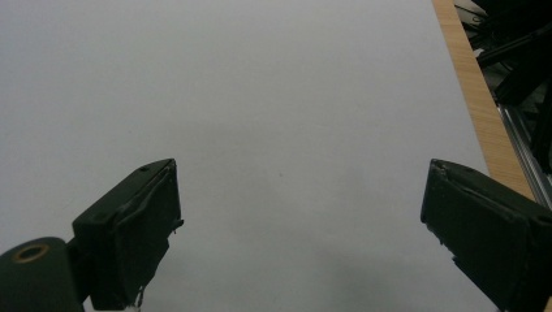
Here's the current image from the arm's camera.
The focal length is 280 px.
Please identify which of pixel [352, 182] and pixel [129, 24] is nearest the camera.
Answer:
pixel [352, 182]
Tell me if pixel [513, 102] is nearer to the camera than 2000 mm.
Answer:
yes
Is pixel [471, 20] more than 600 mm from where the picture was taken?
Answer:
yes
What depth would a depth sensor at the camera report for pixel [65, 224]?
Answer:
123 mm
